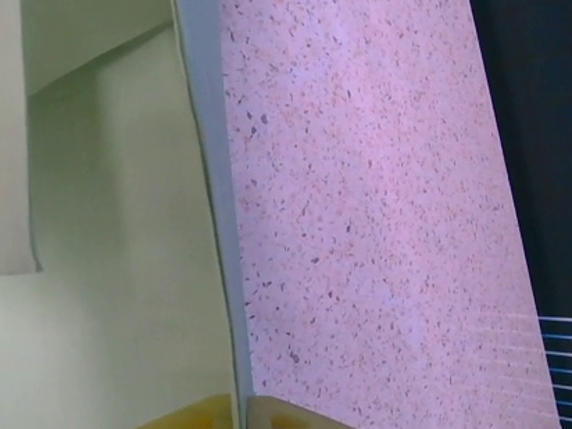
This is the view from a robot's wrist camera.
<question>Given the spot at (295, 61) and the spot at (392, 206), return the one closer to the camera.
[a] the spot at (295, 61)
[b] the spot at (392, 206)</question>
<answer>[a] the spot at (295, 61)</answer>
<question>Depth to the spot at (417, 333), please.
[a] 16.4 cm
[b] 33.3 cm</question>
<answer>[b] 33.3 cm</answer>
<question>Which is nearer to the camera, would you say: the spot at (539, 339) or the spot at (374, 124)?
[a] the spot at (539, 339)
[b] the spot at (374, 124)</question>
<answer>[b] the spot at (374, 124)</answer>
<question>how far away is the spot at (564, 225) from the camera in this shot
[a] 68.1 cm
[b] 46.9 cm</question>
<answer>[b] 46.9 cm</answer>
